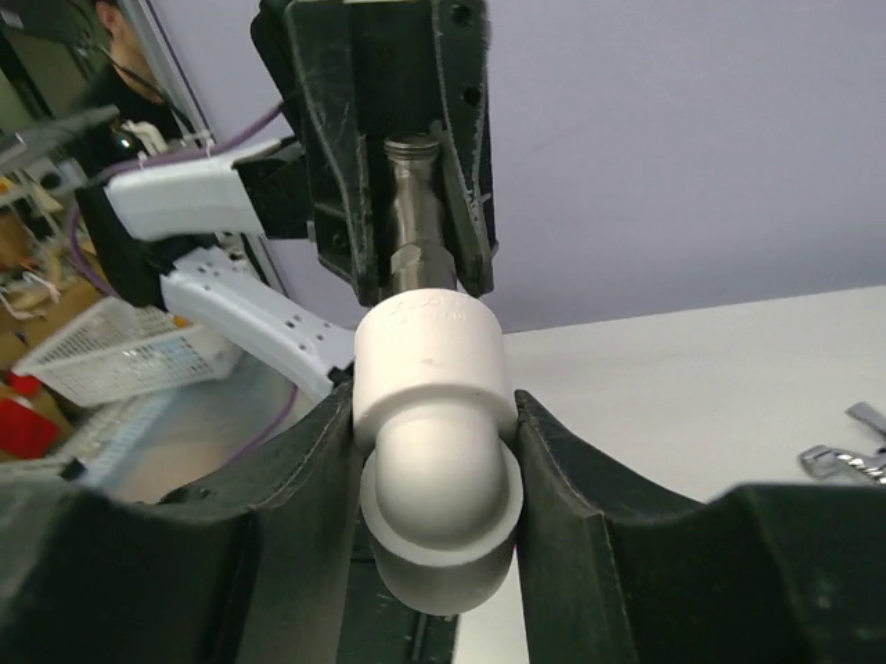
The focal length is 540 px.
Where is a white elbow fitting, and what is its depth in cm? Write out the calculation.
Position in the image: (435, 411)
Endpoints: (424, 289), (451, 614)
Apparent size = sqrt((451 - 424)^2 + (614 - 289)^2) = 326 px
Actual size: about 6.9 cm
Distance = focal length * actual size / apparent size = 540 * 6.9 / 326 = 11.4 cm
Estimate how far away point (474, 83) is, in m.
0.206
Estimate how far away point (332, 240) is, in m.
0.232
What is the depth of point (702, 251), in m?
0.687
